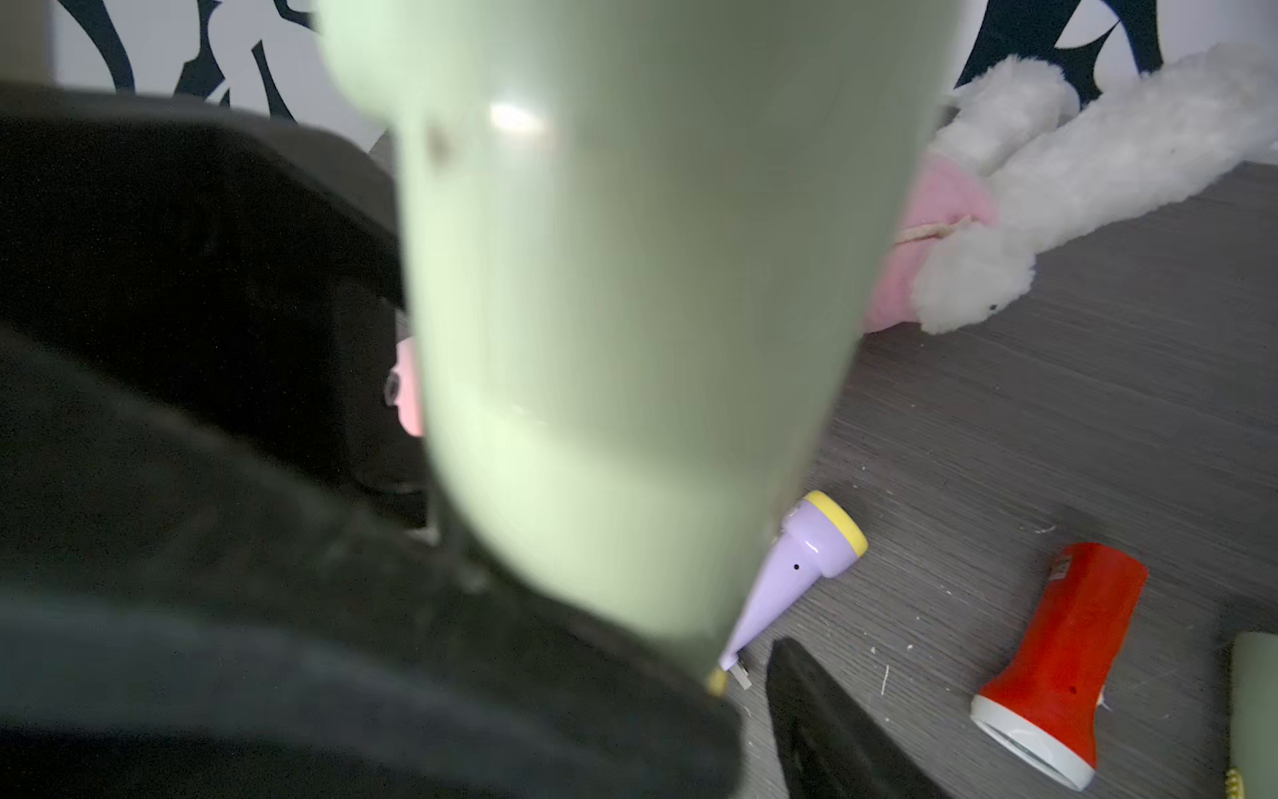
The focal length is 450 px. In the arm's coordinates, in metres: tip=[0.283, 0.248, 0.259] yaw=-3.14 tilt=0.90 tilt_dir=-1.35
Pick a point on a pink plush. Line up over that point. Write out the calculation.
Pink plush: pixel (952, 198)
Where the gripper would land: (709, 627)
Error right in the image ≈ 0.163 m
Error up in the image ≈ 0.218 m
Image right, in the arm's axes = (cos(yaw), sin(yaw)) = (cos(-3.14), sin(-3.14)) = (-1.000, -0.002)
Image up, in the arm's axes = (-sin(yaw), cos(yaw)) = (0.002, -1.000)
Move = error right × image right + error up × image up = 0.163 × (-1.000, -0.002) + 0.218 × (0.002, -1.000) = (-0.163, -0.218) m
New position = tip + move = (0.283, 0.248) + (-0.163, -0.218) = (0.120, 0.030) m
Distance to move = √((-0.163)² + (-0.218)²) = 0.272 m
Already lined up (within 0.02 m)? 0.272 ≥ 0.02, so no
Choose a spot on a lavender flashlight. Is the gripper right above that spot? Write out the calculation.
Lavender flashlight: pixel (823, 542)
Where the gripper would land: (709, 627)
Error right in the image ≈ 0.075 m
Error up in the image ≈ 0.046 m
Image right, in the arm's axes = (cos(yaw), sin(yaw)) = (cos(-3.14), sin(-3.14)) = (-1.000, -0.002)
Image up, in the arm's axes = (-sin(yaw), cos(yaw)) = (0.002, -1.000)
Move = error right × image right + error up × image up = 0.075 × (-1.000, -0.002) + 0.046 × (0.002, -1.000) = (-0.075, -0.046) m
New position = tip + move = (0.283, 0.248) + (-0.075, -0.046) = (0.208, 0.202) m
Distance to move = √((-0.075)² + (-0.046)²) = 0.088 m
Lined up (within 0.02 m)? 0.088 ≥ 0.02, so no
